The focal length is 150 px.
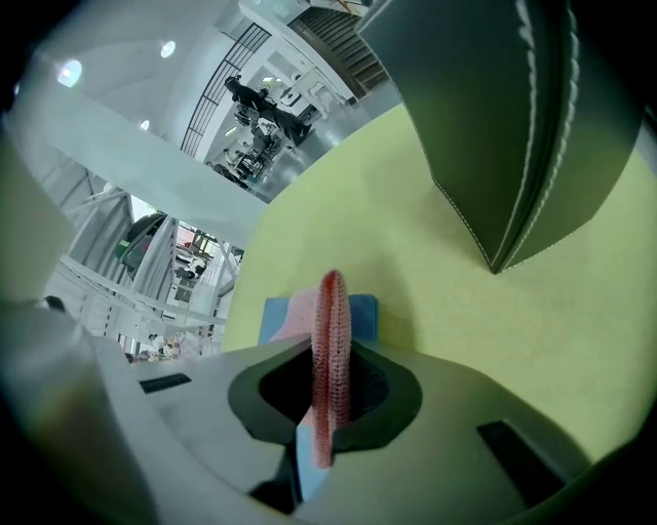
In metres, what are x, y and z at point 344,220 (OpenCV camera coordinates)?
(0.014, -0.040, 0.157)

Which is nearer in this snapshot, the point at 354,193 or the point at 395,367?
the point at 395,367

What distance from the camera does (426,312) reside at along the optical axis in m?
0.08

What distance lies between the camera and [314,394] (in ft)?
0.24

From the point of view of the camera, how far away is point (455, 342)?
64 millimetres

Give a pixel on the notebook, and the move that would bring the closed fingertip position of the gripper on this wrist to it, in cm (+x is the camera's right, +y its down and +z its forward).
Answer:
(362, 307), offset (2.8, -2.3, -1.1)

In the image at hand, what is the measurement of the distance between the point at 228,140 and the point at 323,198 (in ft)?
21.31

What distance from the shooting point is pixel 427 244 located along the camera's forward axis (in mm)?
94

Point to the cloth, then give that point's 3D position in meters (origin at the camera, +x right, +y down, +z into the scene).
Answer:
(332, 329), at (0.001, 0.039, 0.082)

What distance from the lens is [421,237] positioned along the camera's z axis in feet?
0.32

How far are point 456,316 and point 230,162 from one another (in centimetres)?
578.4

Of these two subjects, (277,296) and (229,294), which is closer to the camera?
(277,296)

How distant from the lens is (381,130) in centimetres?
17.0

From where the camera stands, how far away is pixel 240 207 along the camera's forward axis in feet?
2.41

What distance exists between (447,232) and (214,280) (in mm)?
1088

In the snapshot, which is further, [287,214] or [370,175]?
[287,214]

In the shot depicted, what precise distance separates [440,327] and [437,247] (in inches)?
1.94

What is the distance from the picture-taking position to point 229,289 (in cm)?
193.3

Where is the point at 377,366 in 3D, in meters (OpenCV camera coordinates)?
(0.022, 0.050, 0.063)
